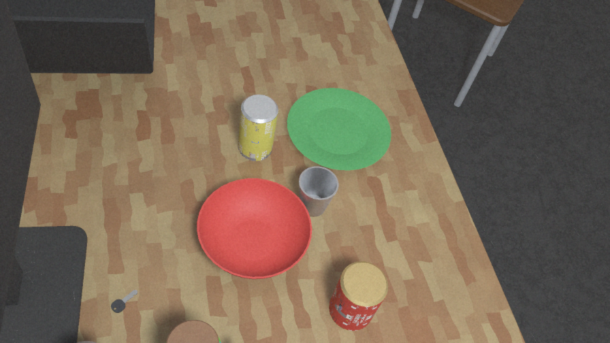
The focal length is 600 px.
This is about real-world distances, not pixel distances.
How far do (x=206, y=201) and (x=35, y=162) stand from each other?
32.7 centimetres

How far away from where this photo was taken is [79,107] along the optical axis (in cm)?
115.7

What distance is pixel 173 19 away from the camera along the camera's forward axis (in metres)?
1.332

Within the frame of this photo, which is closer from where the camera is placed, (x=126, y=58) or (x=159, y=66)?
(x=126, y=58)

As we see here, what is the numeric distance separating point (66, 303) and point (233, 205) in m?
0.312

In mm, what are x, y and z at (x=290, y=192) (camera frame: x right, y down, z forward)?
(-26, 38, 1051)

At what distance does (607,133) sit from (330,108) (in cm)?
176.1

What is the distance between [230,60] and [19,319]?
0.656 metres

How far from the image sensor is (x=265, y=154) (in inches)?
44.55

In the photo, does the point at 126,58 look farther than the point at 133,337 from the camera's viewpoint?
Yes

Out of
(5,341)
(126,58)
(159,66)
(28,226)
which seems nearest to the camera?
(5,341)

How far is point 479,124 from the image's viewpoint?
96.07 inches

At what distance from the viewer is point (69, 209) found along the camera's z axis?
1.030 meters

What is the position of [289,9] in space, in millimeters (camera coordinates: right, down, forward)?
(-36, -378, 1404)

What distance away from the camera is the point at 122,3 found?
52.04 inches

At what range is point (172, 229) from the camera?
3.400 ft

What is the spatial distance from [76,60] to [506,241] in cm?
158.6

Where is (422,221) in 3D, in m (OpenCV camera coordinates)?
(0.218, 0.093, 1.117)

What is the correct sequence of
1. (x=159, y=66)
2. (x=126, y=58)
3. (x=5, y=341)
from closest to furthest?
(x=5, y=341), (x=126, y=58), (x=159, y=66)

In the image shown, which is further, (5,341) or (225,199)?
(225,199)

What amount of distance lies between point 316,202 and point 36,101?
49.7cm

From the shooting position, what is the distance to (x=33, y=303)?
36.20 inches

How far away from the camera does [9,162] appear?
85.2 centimetres
